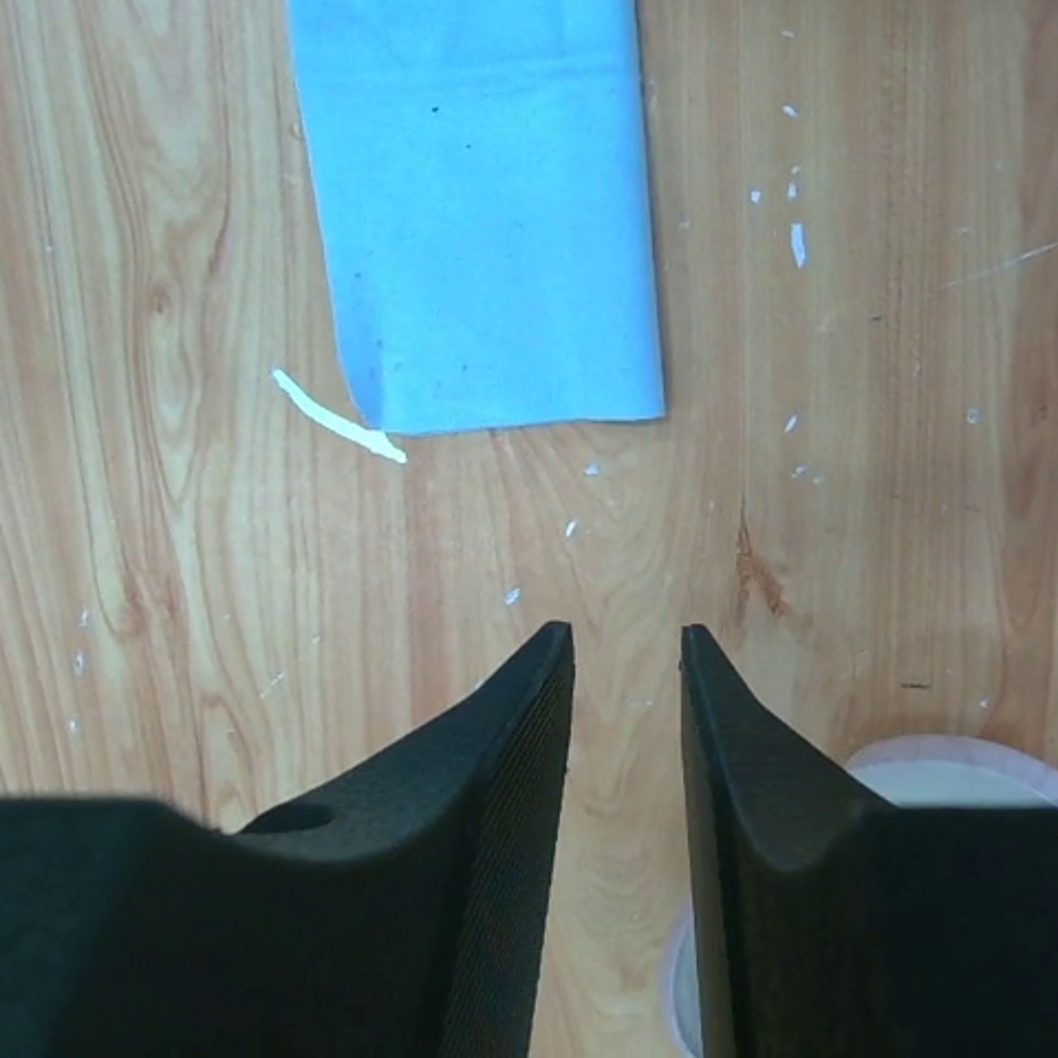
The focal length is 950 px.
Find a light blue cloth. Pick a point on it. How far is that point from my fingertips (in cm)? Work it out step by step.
Where the fingertips would meet: pixel (623, 648), depth ~ 14.9 cm
Light blue cloth: pixel (472, 100), depth ~ 19.1 cm
Ahead = object depth - fingertip depth = 19.1 - 14.9 = 4.2 cm
Right of the fingertips ~ -3.2 cm
Down from the fingertips ~ -10.5 cm
Total distance = sqrt(ahead**2 + right**2 + down**2) = sqrt(4.2**2 + (-3.2)**2 + (-10.5)**2) = 11.8 cm
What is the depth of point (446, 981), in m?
0.07
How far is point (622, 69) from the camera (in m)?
0.19
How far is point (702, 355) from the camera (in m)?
0.21
